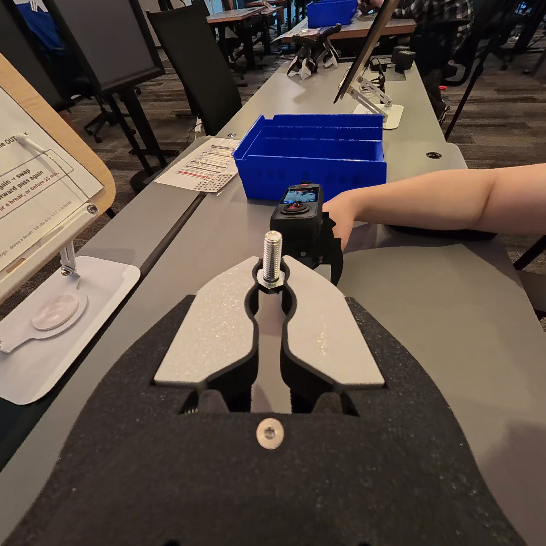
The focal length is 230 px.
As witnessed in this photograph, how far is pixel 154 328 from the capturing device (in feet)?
0.258

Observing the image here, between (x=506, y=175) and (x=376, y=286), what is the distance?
237 millimetres

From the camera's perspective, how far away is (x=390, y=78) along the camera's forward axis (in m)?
1.106

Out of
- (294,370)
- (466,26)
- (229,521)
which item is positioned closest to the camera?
(229,521)

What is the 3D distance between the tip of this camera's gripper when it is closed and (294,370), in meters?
0.084

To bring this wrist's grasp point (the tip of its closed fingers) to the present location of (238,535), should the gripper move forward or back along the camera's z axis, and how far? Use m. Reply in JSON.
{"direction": "back", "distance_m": 0.107}

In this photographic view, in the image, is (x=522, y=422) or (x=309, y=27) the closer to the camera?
(x=522, y=422)

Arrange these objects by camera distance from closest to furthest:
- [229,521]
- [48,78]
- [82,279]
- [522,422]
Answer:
[229,521] → [522,422] → [82,279] → [48,78]

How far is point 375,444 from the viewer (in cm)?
4.8

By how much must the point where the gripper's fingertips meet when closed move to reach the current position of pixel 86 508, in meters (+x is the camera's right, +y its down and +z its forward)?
(-0.031, 0.048, -0.105)

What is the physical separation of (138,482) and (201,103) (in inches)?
50.54

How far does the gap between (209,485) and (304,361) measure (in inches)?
1.43

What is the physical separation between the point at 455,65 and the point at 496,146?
30.30 inches

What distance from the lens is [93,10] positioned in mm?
583

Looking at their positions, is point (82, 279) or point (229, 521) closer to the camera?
point (229, 521)

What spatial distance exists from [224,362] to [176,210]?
0.519 meters

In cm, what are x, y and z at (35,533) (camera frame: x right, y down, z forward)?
(-4.1, 4.5, 3.9)

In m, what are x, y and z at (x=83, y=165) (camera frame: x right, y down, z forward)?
(-0.249, -0.142, 0.301)

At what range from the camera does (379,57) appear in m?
1.341

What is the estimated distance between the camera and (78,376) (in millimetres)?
299

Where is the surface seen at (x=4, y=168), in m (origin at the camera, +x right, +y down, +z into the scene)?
(-0.278, -0.108, 0.237)

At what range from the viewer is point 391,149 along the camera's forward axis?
61.8 centimetres

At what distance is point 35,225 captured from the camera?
252 millimetres

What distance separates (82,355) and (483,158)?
2.699 metres

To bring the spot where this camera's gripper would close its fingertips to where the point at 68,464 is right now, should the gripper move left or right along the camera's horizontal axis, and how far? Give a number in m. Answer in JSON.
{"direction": "left", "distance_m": 0.041}

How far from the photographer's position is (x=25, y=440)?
258mm

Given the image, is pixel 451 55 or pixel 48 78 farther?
pixel 451 55
